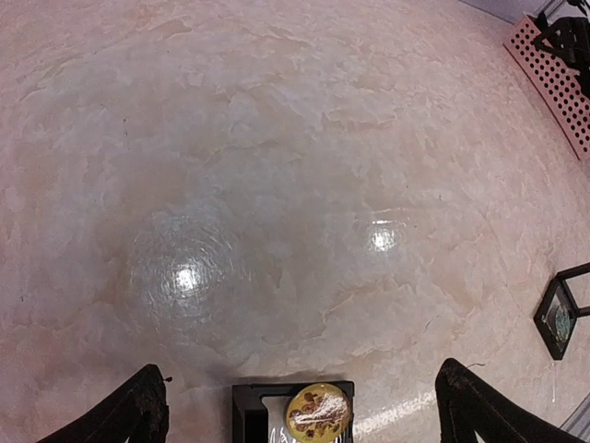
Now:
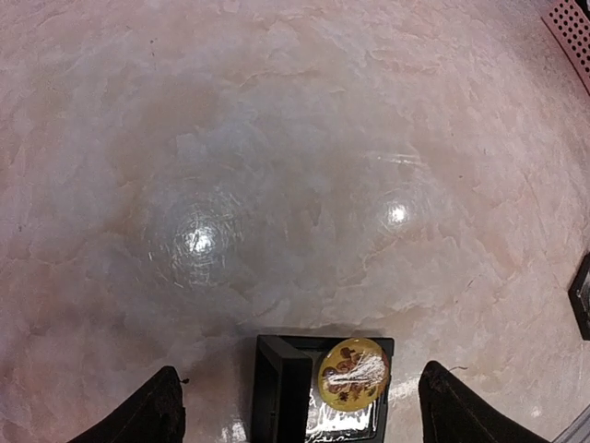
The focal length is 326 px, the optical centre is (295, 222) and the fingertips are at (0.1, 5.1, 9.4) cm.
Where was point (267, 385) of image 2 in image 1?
[238, 430]
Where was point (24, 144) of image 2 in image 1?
[18, 220]
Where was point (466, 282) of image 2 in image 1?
[423, 324]
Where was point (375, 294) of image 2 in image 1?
[335, 344]
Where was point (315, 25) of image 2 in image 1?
[274, 92]
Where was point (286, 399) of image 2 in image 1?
[251, 441]
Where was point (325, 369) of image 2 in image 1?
[292, 411]
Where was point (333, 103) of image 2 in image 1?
[290, 172]
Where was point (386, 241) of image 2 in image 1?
[344, 295]
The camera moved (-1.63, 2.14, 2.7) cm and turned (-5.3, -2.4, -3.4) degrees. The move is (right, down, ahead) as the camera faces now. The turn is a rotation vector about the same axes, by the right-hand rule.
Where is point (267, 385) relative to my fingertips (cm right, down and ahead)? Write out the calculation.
In image 1: (238, 430)
Lens distortion: too large to triangulate
Depth ≈ 15.4 cm
Right of the camera ≈ -1.5 cm
Down from the camera ≈ 8.4 cm
Offset = (right, down, depth) - fingertips = (-1.5, 8.4, 15.4) - (0.1, 5.1, 9.4) = (-1.6, 3.3, 6.0) cm
Would the fingertips close on that exact spot? no
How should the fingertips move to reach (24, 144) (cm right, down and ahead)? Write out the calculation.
In image 1: (18, 220)
Lens distortion: too large to triangulate
Depth ≈ 15.6 cm
Right of the camera ≈ -17.7 cm
Down from the camera ≈ -5.1 cm
Offset = (right, down, depth) - fingertips = (-17.7, -5.1, 15.6) - (0.1, 5.1, 9.4) = (-17.8, -10.2, 6.2) cm
Would the fingertips close on that exact spot? no
